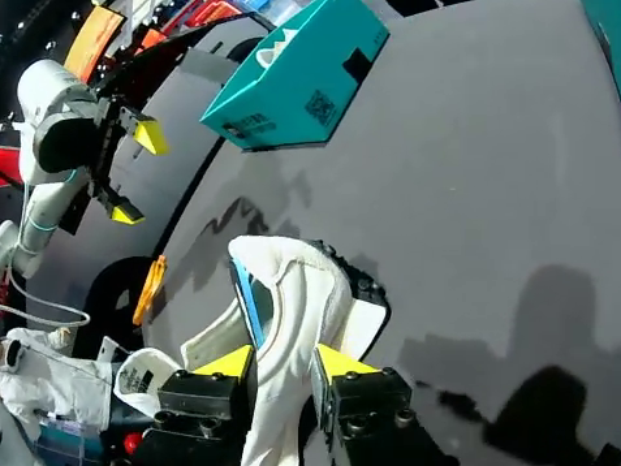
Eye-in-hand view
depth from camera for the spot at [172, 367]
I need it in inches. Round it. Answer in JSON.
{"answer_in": 7}

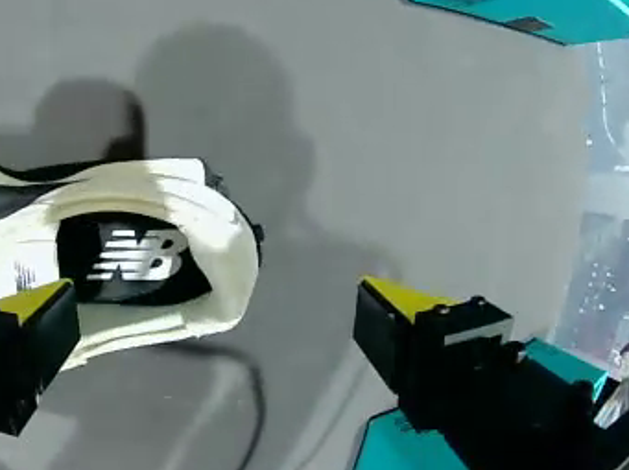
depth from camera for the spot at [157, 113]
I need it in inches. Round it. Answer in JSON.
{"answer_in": 9}

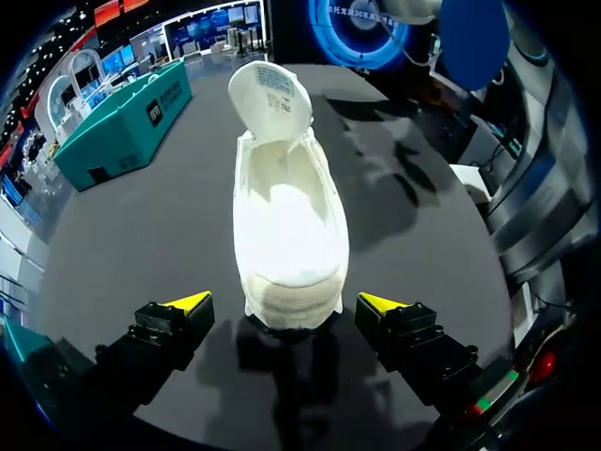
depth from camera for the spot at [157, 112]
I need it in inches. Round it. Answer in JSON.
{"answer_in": 12}

